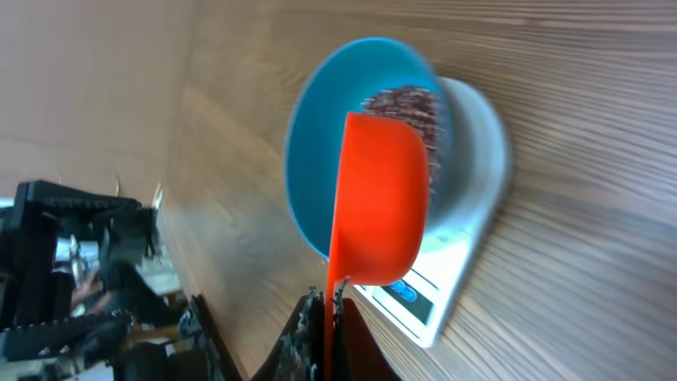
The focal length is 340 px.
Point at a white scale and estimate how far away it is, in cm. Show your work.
Pixel: (415, 302)
Edge pixels: (395, 324), (486, 100)
Span in pixels = √((486 - 395)² + (324 - 100)²) = 242 px
True span ≈ 21.0 cm
Depth = focal length · true span / span in pixels = 340 · 21.0 / 242 = 29.5 cm
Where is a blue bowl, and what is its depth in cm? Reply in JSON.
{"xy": [374, 65], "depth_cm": 27.8}
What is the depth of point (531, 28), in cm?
26.1
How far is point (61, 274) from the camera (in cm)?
29.8
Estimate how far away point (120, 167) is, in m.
0.910
